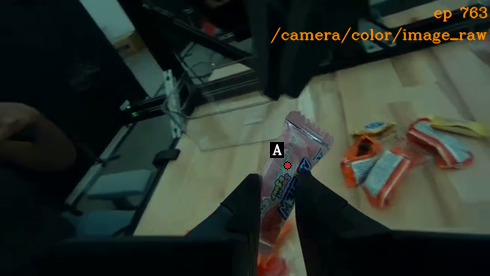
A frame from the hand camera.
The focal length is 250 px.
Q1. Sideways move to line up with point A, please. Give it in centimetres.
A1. It's 0.7 centimetres right.

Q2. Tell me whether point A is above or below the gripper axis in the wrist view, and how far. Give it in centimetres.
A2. Shift 0.6 centimetres up to line up.

